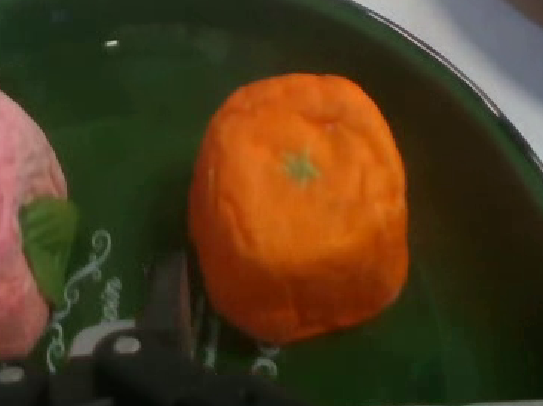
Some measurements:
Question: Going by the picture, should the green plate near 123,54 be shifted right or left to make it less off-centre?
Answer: right

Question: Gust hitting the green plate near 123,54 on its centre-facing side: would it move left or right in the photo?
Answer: left

